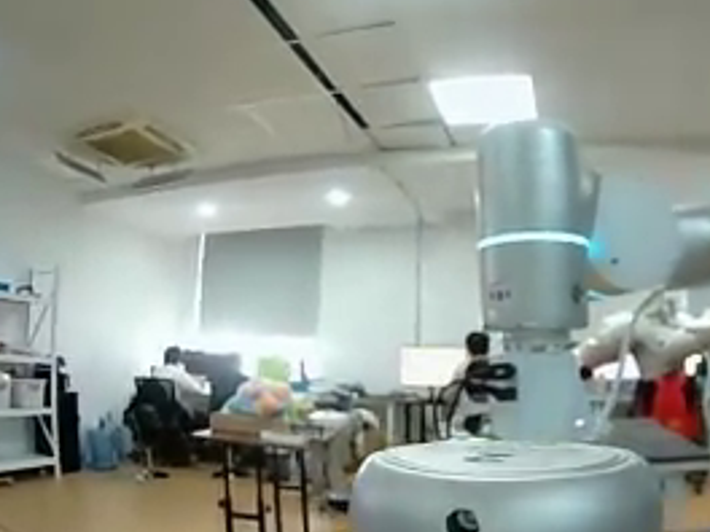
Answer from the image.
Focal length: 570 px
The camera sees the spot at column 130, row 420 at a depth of 474 cm.
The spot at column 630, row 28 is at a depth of 243 cm.
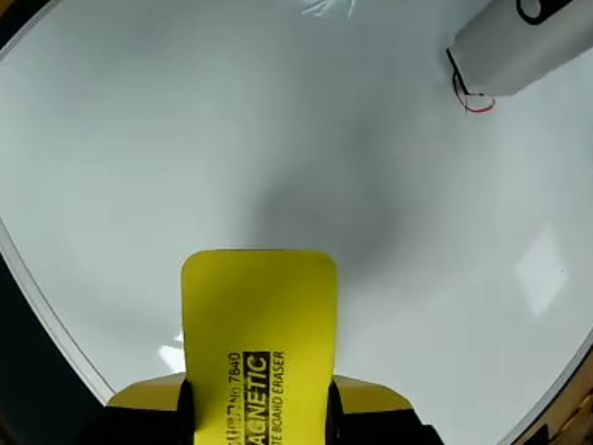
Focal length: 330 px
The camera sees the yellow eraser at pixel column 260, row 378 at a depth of 9 cm.
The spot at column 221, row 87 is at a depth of 20 cm.
